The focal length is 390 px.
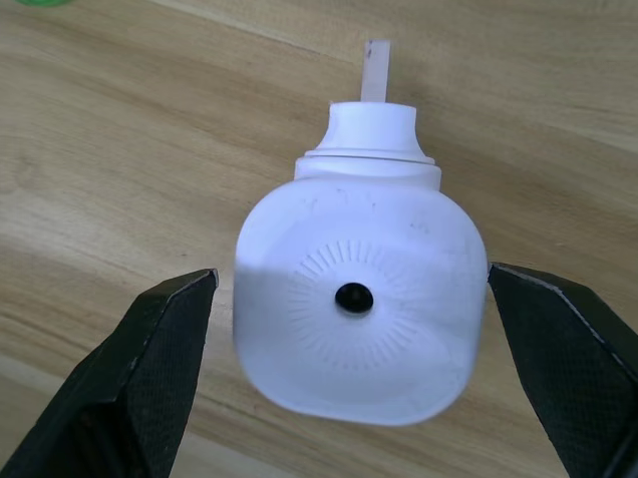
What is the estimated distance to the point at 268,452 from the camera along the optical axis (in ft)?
0.457

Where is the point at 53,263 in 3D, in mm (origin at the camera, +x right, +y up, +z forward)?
(-100, -9, 145)

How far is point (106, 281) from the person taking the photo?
0.143m

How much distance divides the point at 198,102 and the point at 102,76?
0.037m

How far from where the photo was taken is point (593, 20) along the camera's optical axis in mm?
116

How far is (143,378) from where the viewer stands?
6.2 cm

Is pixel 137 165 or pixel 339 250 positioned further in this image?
pixel 137 165

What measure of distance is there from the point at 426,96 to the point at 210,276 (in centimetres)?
8.7

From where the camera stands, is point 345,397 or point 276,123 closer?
point 345,397

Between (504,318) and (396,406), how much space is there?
0.035 m

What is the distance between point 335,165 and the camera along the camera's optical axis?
93 millimetres

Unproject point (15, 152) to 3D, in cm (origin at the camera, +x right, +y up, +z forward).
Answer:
(-11.3, 3.2, 14.4)

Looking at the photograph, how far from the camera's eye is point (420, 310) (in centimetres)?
8.6

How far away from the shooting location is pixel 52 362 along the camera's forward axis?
148 millimetres

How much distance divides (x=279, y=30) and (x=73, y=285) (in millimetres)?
118

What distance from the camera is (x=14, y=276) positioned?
14.8cm

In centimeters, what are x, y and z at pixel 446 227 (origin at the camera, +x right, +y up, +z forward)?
(2.8, 0.2, 8.6)

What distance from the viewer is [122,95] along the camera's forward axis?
0.447ft

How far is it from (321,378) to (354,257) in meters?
0.029

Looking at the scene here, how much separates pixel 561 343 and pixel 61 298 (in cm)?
16.0
